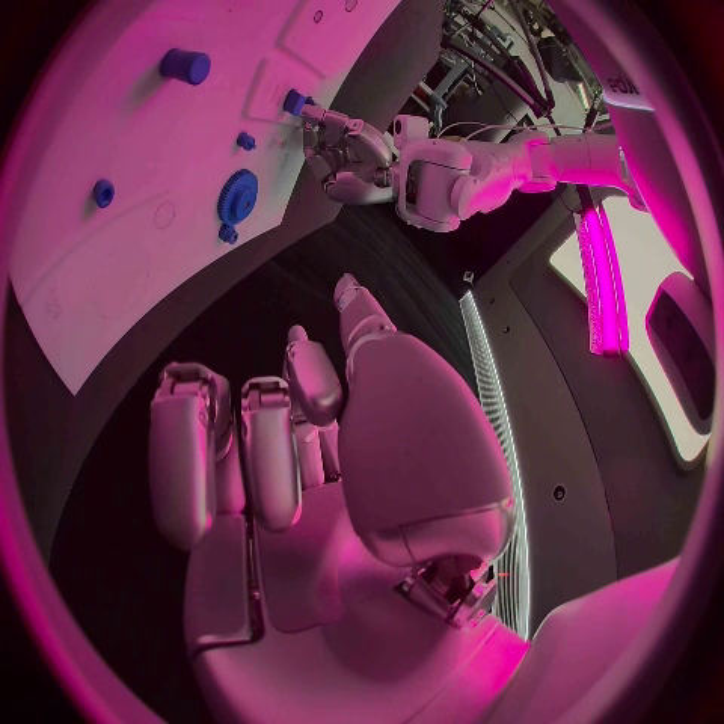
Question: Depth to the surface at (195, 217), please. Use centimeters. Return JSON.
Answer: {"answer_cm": 15.5}

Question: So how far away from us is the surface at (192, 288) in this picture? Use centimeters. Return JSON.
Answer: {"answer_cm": 22.5}

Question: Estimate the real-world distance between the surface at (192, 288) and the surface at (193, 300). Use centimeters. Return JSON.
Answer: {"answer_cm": 2.3}

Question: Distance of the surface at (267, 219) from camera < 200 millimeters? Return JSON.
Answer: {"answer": false}

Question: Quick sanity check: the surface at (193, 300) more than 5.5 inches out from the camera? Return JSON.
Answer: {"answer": true}

